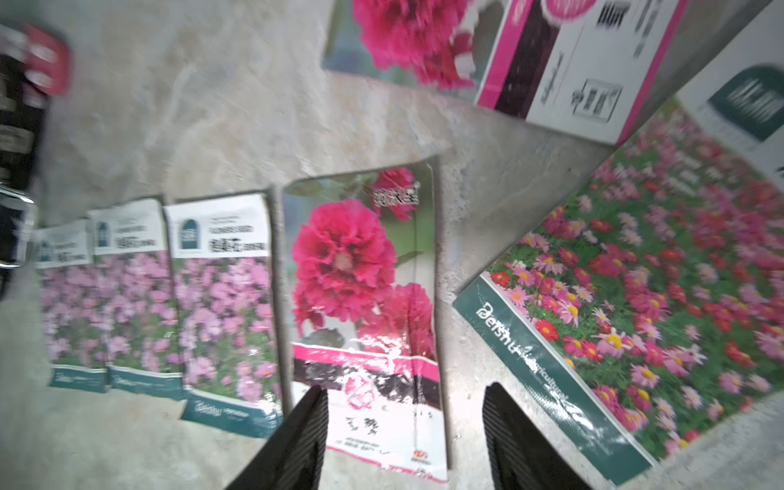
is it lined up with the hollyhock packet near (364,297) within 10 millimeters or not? no
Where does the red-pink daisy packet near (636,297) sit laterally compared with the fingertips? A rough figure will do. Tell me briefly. From here, 111 millimeters to the right.
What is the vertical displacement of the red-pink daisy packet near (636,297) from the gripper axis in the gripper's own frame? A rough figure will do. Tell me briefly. A correction of 9 millimeters up.
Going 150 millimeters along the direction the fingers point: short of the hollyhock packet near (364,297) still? no
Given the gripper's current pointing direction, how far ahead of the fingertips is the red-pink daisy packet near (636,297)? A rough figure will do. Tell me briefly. Approx. 43 millimeters.
